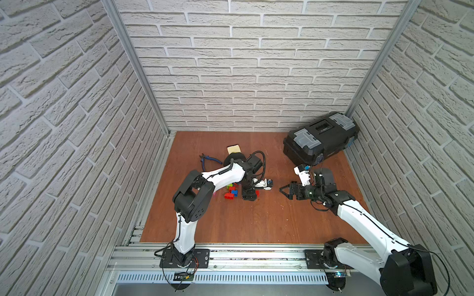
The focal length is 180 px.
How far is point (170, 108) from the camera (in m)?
1.129
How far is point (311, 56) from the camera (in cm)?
88.4
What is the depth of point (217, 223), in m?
0.851
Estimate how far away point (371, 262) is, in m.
0.510
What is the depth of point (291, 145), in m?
0.996
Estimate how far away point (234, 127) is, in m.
1.239
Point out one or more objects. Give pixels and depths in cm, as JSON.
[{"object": "aluminium rail frame", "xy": [226, 266], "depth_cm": 74.4}, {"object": "black plastic toolbox", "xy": [306, 145], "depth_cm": 92.5}]
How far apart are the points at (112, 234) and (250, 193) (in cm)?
61.4
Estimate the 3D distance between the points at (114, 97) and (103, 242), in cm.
59.5
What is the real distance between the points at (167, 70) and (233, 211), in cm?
80.5
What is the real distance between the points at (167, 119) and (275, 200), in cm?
85.7
